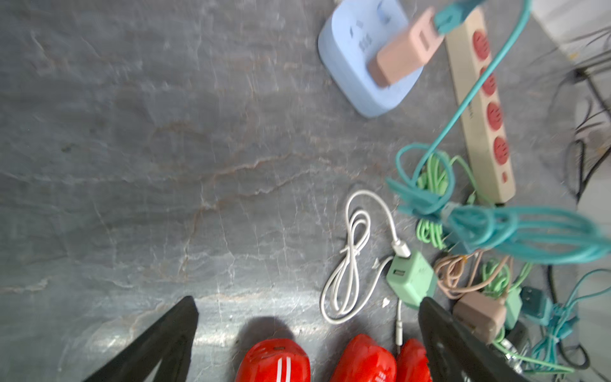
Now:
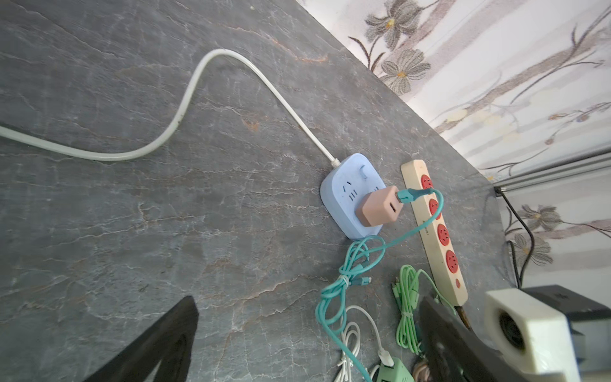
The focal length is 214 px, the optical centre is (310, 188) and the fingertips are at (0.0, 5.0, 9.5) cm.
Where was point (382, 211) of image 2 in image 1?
[406, 49]
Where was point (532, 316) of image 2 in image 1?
out of view
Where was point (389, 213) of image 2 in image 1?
[418, 51]
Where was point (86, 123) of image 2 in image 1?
out of view
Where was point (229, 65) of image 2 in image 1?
out of view
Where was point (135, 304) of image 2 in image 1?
[60, 166]
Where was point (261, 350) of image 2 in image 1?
[243, 230]
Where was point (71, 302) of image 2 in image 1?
out of view
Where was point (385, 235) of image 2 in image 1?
[413, 116]
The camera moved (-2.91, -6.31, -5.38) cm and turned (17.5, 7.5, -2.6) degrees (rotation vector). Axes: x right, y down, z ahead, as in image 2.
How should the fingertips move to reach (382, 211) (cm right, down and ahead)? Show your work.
Match in image 1: (406, 49)
Lens distortion: small, but non-square pixels can throw off triangulation
Estimated depth ≈ 23.8 cm
Right of the camera ≈ 8.0 cm
Down from the camera ≈ 2.4 cm
From the fingertips = (right, down, depth) − fingertips = (8.0, 2.4, 23.8) − (0.0, 5.0, 9.5) = (8.0, -2.6, 14.3) cm
Between the fingers? no
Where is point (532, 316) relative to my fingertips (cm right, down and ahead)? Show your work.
Match in image 1: out of view, so can't triangulate
Estimated depth ≈ 11.0 cm
Right of the camera ≈ 11.4 cm
Down from the camera ≈ 6.2 cm
From the fingertips = (right, down, depth) − fingertips = (11.4, 6.2, 11.0) − (0.0, 5.0, 9.5) = (11.4, 1.2, 1.5) cm
Between the fingers? no
